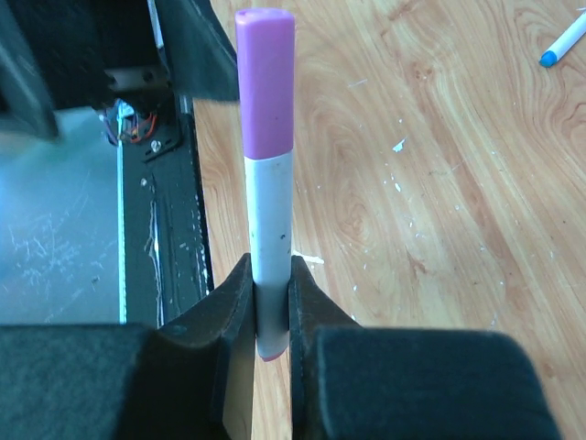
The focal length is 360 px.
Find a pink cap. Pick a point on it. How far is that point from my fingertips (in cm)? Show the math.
Where the fingertips would meet: pixel (274, 264), depth ≈ 14.9 cm
Pink cap: pixel (265, 29), depth ≈ 6.8 cm
Forward = object depth - fingertip depth = 6.8 - 14.9 = -8.1 cm
Right of the fingertips ≈ 0.2 cm
Down from the fingertips ≈ -5.5 cm
Distance = √(forward² + right² + down²) = √((-8.1)² + 0.2² + (-5.5)²) = 9.8 cm
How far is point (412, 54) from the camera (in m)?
0.367
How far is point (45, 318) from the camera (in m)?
0.475
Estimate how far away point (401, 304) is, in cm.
29.6
